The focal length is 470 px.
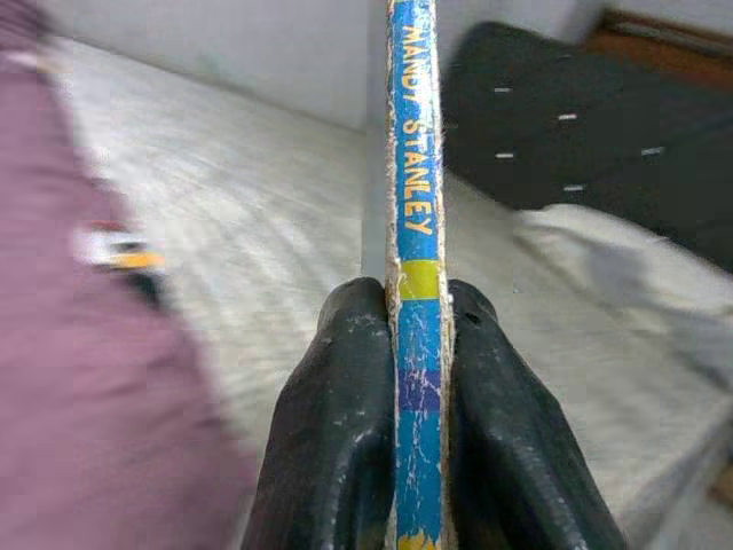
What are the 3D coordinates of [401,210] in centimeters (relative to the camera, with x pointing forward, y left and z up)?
(7.6, -0.5, 1.0)

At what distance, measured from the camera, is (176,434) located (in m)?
0.240

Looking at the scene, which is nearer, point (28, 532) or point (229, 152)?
point (28, 532)

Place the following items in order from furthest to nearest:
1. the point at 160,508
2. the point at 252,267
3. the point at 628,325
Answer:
the point at 628,325 → the point at 252,267 → the point at 160,508

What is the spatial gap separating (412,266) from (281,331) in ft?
1.223

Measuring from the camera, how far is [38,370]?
0.245 meters

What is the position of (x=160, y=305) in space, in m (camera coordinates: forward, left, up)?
(0.361, 0.163, -0.024)

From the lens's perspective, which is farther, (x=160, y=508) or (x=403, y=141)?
(x=160, y=508)

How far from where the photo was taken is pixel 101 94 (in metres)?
0.805

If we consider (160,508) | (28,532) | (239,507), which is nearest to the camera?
(28,532)

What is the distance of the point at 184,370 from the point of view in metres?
0.292

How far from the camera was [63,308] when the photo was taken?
29.4 centimetres

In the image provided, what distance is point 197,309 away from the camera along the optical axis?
405 millimetres

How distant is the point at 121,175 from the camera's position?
567 mm

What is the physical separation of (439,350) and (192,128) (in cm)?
89.8

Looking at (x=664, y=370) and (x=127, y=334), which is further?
(x=664, y=370)

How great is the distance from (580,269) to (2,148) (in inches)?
41.10

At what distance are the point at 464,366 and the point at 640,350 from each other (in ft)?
2.944

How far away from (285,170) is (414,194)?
822 mm

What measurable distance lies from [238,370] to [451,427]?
32.3 centimetres

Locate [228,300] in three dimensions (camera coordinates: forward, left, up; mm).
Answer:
(437, 133, -25)

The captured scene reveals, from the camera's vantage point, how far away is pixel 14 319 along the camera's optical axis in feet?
0.891

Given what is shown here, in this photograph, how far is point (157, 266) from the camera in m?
0.435
